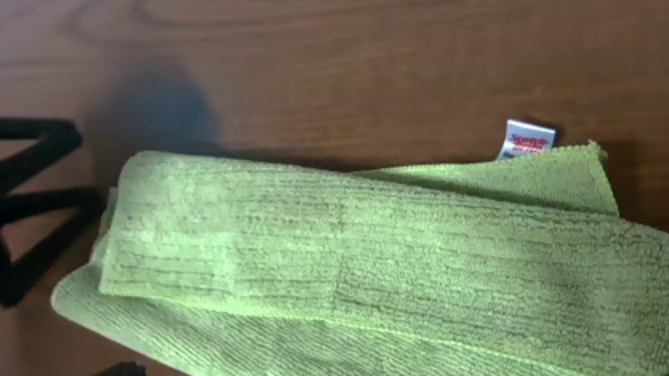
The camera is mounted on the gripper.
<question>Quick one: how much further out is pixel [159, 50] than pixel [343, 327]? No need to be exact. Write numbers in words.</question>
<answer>eighteen centimetres</answer>
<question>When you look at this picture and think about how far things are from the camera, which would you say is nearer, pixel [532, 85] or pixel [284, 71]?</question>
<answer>pixel [532, 85]</answer>
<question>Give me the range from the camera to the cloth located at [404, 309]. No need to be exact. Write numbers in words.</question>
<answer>twenty-one centimetres</answer>
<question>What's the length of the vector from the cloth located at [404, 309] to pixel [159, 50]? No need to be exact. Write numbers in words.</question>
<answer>twenty-nine centimetres</answer>
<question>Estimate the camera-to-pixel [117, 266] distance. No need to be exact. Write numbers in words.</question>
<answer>twenty-nine centimetres</answer>
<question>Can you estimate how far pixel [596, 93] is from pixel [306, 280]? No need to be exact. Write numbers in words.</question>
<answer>fifteen centimetres</answer>
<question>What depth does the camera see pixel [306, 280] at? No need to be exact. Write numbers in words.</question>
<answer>twenty-three centimetres</answer>
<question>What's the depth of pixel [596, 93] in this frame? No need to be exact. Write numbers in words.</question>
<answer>twenty-one centimetres</answer>
